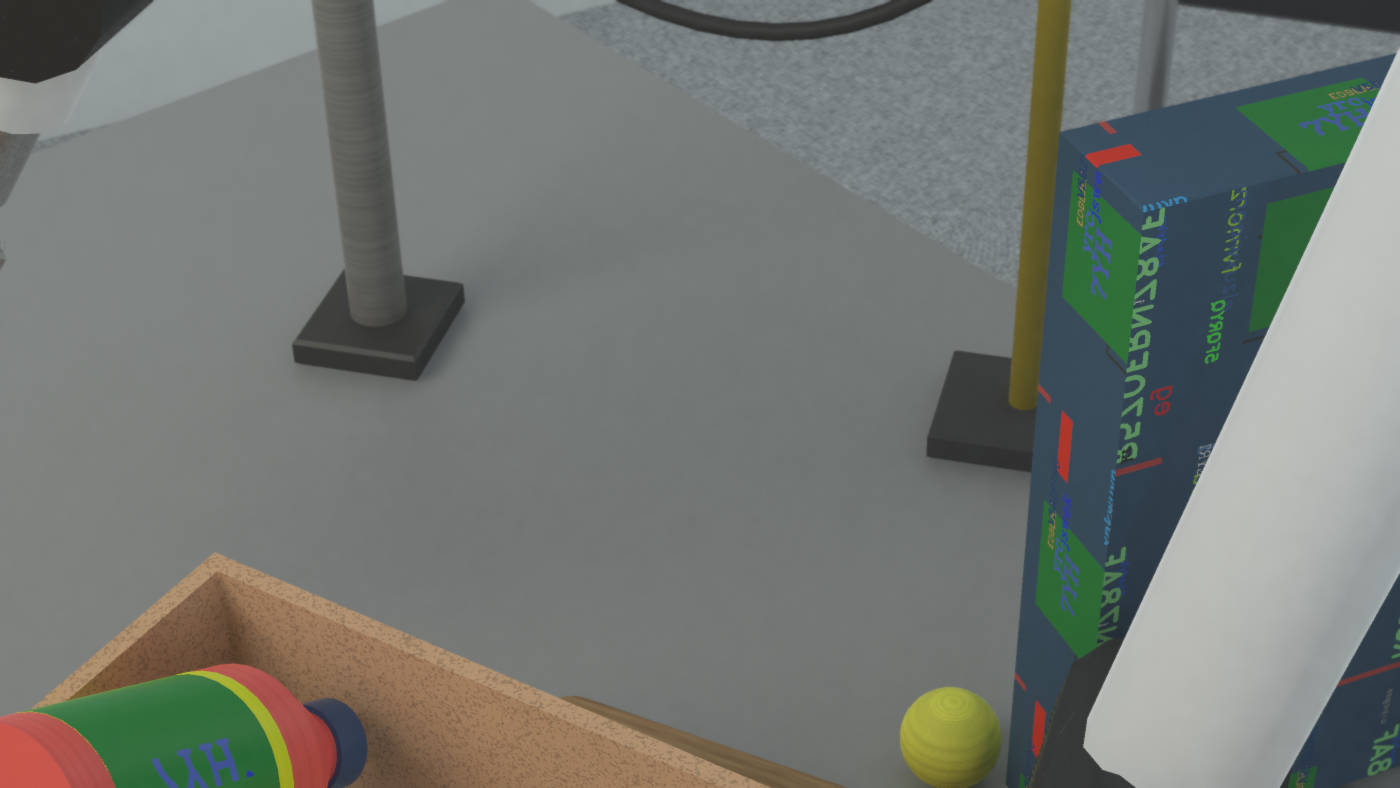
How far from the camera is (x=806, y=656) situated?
39.92 inches

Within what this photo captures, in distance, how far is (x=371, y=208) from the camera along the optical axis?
3.770ft

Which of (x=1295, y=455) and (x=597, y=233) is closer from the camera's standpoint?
(x=1295, y=455)

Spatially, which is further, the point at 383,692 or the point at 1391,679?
the point at 1391,679

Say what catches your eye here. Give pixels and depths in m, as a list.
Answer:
- ball (950, 738): 0.926 m

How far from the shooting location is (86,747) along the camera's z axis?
2.182 feet

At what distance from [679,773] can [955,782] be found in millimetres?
236

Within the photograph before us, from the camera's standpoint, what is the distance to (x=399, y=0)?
3.31 meters

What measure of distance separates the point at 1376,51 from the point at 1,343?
8.210ft

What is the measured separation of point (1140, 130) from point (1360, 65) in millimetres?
89

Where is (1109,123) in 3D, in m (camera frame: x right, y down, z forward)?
(0.132, -0.087, 0.775)

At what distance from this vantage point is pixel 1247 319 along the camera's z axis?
30.59 inches

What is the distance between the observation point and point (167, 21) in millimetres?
3169

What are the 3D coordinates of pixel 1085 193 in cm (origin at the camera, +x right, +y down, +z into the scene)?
(12.3, -6.4, 76.6)

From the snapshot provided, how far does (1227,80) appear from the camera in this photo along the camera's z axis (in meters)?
3.25

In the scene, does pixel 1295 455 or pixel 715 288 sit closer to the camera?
pixel 1295 455

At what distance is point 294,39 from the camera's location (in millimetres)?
3268

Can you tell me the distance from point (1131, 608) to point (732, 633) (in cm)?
23.6
